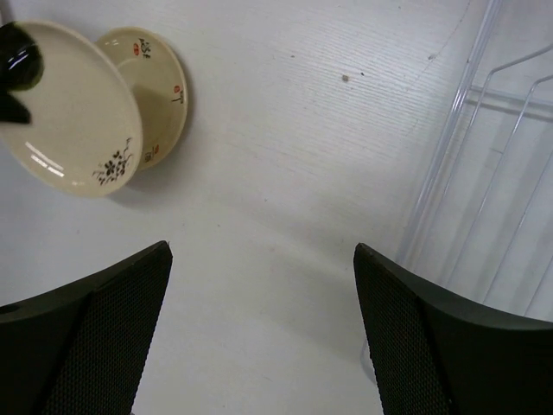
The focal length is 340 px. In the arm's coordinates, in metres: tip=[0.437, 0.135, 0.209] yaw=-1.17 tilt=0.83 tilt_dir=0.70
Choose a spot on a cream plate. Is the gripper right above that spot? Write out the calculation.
Cream plate: pixel (69, 112)
Spot straight below the gripper: (332, 211)
Offset right in the image ≈ -0.230 m
Offset up in the image ≈ 0.090 m
Image right, in the arm's axes = (cos(yaw), sin(yaw)) = (cos(-1.17), sin(-1.17)) = (0.390, -0.921)
Image up, in the arm's axes = (-sin(yaw), cos(yaw)) = (0.921, 0.390)
Move = offset right × image right + offset up × image up = -0.230 × (0.390, -0.921) + 0.090 × (0.921, 0.390) = (-0.007, 0.247) m
Goal = tip + move = (0.437, 0.135) + (-0.007, 0.247) = (0.430, 0.382) m
Distance to move = √((-0.007)² + 0.247²) = 0.247 m
Lined up (within 0.02 m)? 0.247 ≥ 0.02, so no
